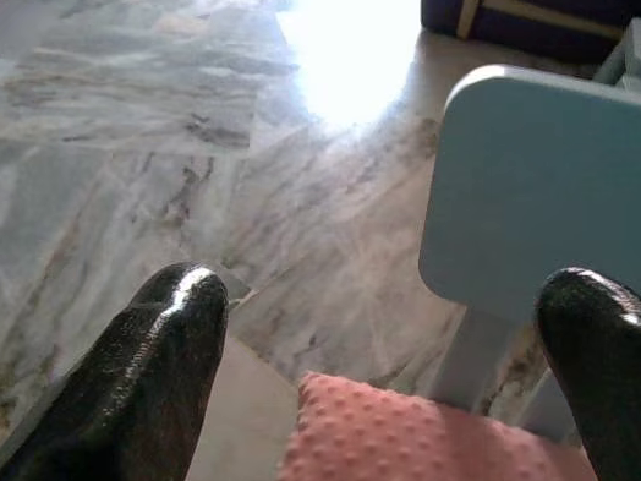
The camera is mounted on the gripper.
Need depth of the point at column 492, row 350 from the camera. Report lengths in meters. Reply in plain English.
The point at column 492, row 350 appears at a camera distance of 0.436 m.

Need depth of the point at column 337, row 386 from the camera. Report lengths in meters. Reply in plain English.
The point at column 337, row 386 appears at a camera distance of 0.484 m.

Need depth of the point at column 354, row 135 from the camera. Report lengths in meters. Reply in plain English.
The point at column 354, row 135 appears at a camera distance of 1.324 m.

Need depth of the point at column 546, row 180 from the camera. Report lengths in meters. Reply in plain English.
The point at column 546, row 180 appears at a camera distance of 0.333 m.

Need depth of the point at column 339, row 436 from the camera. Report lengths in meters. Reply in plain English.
The point at column 339, row 436 appears at a camera distance of 0.429 m.

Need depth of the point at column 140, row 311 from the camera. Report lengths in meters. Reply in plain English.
The point at column 140, row 311 appears at a camera distance of 0.080 m.

